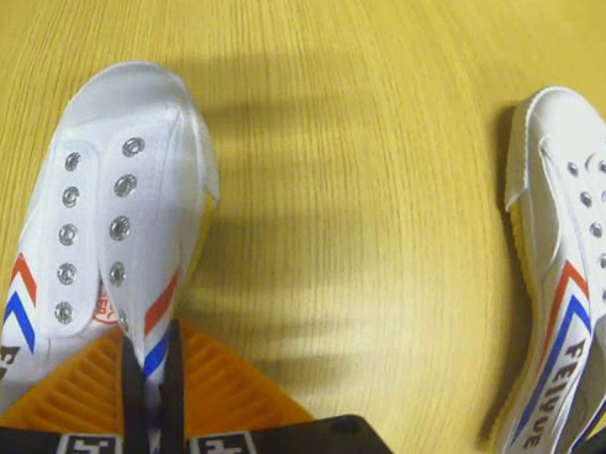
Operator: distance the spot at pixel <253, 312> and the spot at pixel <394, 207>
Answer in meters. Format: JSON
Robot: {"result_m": 0.091}
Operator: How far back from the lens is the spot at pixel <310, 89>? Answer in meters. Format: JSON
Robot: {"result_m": 0.222}
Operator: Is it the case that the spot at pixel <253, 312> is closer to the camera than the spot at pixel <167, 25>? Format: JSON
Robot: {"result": true}
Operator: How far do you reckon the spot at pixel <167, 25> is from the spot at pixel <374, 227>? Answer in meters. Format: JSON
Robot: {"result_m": 0.200}
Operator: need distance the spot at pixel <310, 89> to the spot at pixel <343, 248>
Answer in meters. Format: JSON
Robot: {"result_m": 0.104}
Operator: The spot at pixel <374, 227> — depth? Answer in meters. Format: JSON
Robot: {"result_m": 0.204}
